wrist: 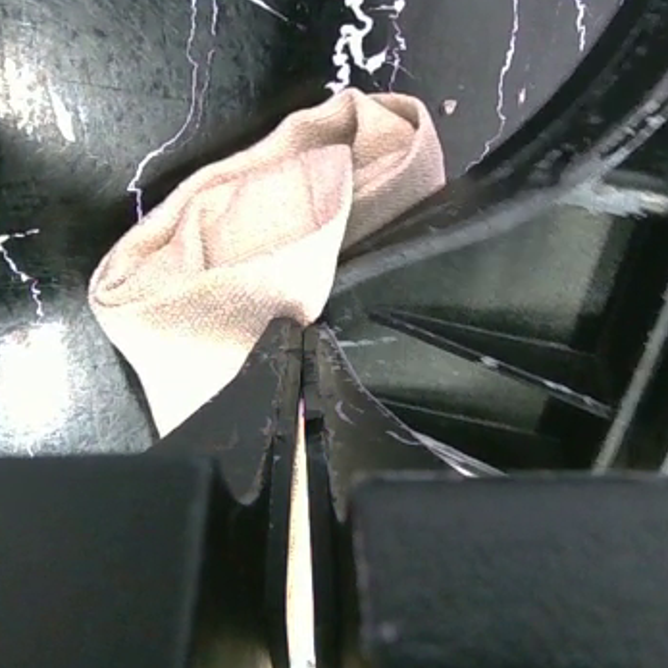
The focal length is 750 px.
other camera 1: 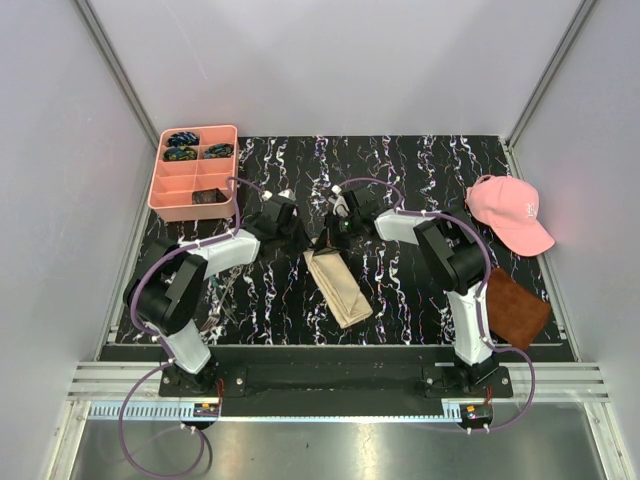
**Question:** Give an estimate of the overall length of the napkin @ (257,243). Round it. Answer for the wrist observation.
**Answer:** Somewhere around 8 cm.

